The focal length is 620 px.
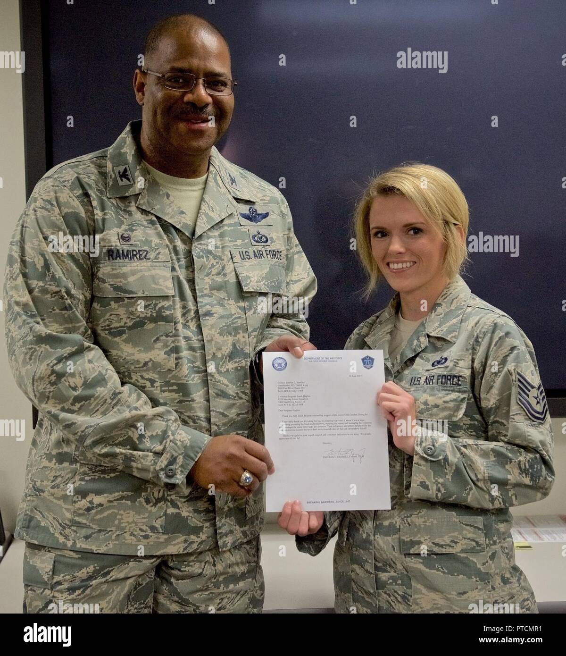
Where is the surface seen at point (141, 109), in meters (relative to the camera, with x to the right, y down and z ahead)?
(-0.50, -0.77, 2.19)

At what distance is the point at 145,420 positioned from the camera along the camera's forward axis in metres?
1.49

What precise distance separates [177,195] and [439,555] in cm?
113

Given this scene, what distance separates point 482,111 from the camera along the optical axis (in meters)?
2.27

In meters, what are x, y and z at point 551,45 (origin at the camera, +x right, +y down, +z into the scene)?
(0.98, -1.03, 2.27)

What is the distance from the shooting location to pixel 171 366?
1.57m

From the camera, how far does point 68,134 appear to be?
7.14 ft

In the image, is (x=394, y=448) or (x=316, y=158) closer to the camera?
(x=394, y=448)

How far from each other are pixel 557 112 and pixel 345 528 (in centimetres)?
170

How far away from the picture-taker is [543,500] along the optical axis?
2.43 metres

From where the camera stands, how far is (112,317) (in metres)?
1.56

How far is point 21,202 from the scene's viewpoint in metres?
2.22

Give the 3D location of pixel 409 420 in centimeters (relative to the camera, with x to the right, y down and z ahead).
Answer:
(30, 22, 147)

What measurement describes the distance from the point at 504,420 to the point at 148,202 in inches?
40.8

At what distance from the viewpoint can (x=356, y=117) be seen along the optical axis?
225cm

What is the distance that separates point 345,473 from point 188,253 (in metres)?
0.69

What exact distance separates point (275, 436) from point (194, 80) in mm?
916

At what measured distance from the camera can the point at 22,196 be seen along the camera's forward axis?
2.22m

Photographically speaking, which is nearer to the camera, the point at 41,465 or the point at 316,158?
the point at 41,465

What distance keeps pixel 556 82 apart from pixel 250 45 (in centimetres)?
113

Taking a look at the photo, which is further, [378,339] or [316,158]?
[316,158]
